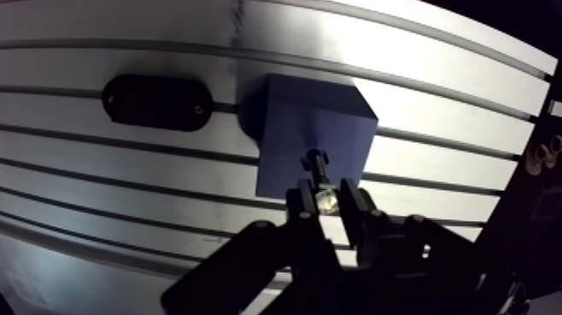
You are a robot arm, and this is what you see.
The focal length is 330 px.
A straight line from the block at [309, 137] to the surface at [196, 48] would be 13 centimetres long.
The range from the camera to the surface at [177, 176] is 32 centimetres.
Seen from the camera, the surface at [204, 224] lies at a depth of 35 centimetres.
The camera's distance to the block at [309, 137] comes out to 22 centimetres.
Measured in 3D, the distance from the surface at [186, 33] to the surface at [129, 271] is 31 centimetres.
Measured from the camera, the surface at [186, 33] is 25 centimetres away.
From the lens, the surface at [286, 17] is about 24 centimetres away.
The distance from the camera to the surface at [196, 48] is 26 centimetres.
